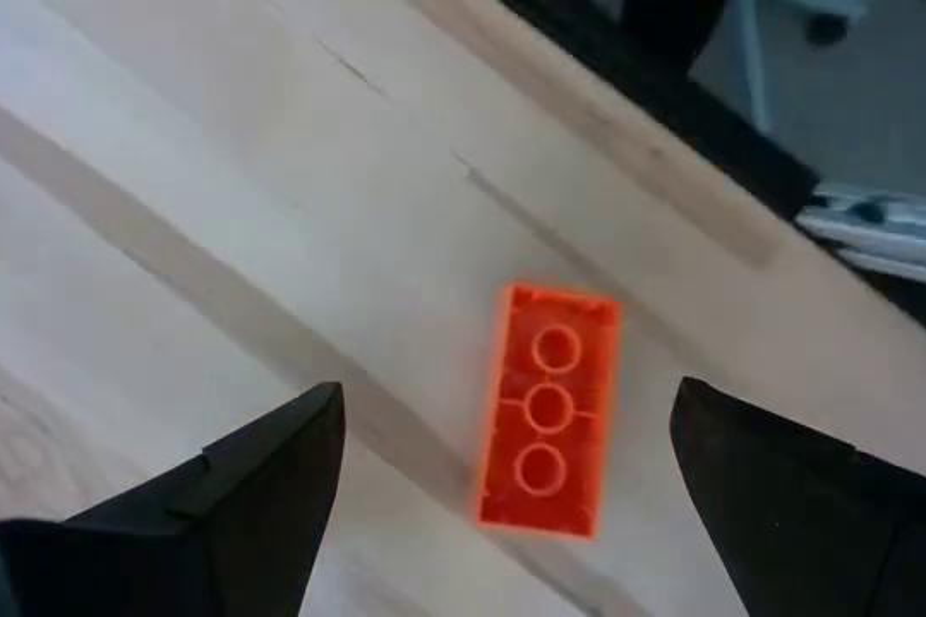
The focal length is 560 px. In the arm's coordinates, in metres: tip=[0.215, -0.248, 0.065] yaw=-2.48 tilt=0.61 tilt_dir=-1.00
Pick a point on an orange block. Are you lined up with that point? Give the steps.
Orange block: pixel (539, 480)
Where the gripper would land if lowered vertically: (476, 428)
Error right in the picture ≈ 0.016 m
Error up in the picture ≈ -0.015 m
Picture right, in the arm's axes = (cos(yaw), sin(yaw)) = (cos(-2.48), sin(-2.48)) = (-0.789, -0.614)
Picture up, in the arm's axes = (-sin(yaw), cos(yaw)) = (0.614, -0.789)
Move = error right × picture right + error up × picture up = 0.016 × (-0.789, -0.614) + (-0.015) × (0.614, -0.789) = (-0.022, 0.002) m
New position = tip + move = (0.215, -0.248) + (-0.022, 0.002) = (0.193, -0.246) m
Length of the move = √((-0.022)² + 0.002²) = 0.022 m
Lined up (within 0.02 m)? 0.022 ≥ 0.02, so no
